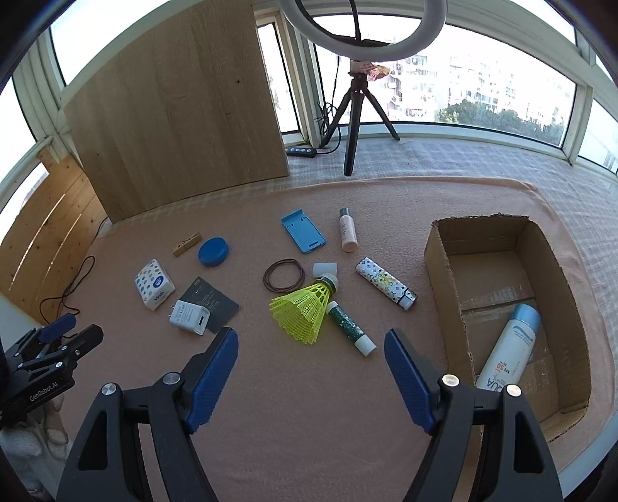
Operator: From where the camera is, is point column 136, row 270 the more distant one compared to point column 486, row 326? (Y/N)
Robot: Y
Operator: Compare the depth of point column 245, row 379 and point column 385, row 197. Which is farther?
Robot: point column 385, row 197
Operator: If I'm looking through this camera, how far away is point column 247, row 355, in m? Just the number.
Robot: 0.248
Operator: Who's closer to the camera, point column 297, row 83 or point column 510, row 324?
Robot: point column 510, row 324
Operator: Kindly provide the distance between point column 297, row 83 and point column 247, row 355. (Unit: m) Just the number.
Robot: 0.475
